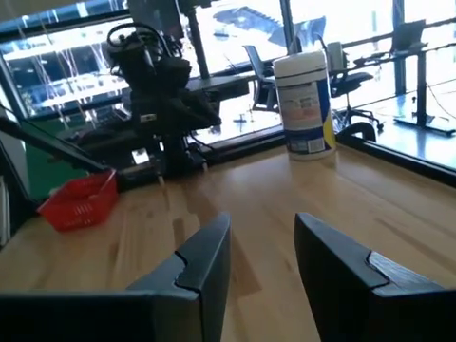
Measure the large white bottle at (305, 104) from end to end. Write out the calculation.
Actual span ≈ 21.0 cm
Endpoints: (298, 53), (314, 157)
Apparent span = sqrt((314 - 298)^2 + (157 - 53)^2) = 105 px
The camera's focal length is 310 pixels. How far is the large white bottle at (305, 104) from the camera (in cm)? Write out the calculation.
Depth = focal length * actual span / apparent span = 310 * 21.0 / 105 = 62.0 cm
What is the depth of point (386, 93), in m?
3.633
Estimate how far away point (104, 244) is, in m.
0.509
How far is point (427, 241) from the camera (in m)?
0.358
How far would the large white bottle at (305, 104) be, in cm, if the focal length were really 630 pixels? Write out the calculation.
Depth = focal length * actual span / apparent span = 630 * 21.0 / 105 = 126.0 cm
